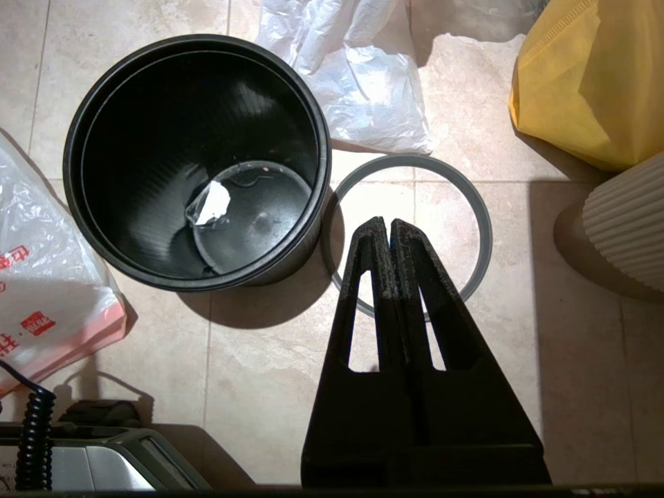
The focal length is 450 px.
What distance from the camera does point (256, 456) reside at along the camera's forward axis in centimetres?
62.9

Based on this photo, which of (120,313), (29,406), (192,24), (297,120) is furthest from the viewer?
(192,24)

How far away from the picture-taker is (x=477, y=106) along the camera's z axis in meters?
0.70

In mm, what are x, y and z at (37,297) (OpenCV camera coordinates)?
(-407, 67, 631)

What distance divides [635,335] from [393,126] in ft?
1.55

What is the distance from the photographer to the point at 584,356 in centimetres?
62.6

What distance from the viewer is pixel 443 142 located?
2.269 ft

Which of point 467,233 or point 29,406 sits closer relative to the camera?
point 29,406

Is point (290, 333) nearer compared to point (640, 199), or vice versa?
point (640, 199)

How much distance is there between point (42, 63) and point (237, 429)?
0.68 metres

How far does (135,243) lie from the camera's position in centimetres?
48.7

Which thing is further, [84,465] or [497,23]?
[497,23]

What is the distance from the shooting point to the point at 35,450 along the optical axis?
1.271ft

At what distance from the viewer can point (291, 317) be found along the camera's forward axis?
0.66 m

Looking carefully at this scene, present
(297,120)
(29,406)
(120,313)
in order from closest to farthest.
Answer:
(29,406), (297,120), (120,313)

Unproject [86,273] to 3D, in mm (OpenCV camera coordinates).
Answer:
(-347, 34, 641)

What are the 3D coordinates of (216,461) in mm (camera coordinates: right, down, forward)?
(-162, 299, 630)

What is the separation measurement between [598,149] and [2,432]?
74.0 centimetres

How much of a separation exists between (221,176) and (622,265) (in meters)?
0.57

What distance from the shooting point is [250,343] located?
652 mm

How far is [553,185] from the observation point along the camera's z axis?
672mm

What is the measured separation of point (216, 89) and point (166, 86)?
5.5 centimetres

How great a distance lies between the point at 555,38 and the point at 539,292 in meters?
0.35
